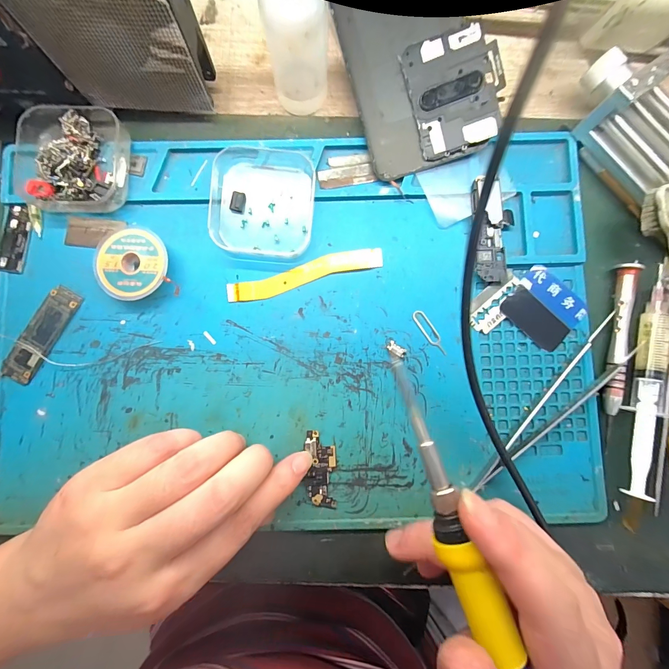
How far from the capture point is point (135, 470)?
146 millimetres

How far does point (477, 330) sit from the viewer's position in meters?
0.201

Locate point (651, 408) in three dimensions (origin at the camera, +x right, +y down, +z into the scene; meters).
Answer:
(0.189, 0.044, 0.188)

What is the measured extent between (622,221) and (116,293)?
1.081 ft

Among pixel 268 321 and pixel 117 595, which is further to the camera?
pixel 268 321

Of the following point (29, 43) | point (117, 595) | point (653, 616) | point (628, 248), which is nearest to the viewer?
point (117, 595)

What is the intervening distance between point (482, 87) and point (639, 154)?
4.10 inches

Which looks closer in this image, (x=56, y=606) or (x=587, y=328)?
(x=56, y=606)

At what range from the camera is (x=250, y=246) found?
202mm

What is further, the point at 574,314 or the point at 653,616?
the point at 653,616

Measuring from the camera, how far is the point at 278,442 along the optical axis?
0.195 m

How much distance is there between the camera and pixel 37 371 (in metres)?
0.195

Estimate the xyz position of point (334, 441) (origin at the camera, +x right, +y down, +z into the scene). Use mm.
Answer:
(0, 67, 195)

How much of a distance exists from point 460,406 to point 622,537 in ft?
0.405

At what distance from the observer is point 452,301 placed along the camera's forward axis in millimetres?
202

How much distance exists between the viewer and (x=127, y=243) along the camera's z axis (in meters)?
0.191

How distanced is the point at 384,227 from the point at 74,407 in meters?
0.230

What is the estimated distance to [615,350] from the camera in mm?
197

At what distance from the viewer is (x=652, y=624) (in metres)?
0.667

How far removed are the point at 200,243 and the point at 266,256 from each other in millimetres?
45

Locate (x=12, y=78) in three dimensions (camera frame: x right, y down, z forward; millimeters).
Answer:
(-179, -142, 171)

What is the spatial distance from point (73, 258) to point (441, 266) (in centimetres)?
24.4

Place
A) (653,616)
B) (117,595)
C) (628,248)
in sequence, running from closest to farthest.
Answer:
(117,595) < (628,248) < (653,616)
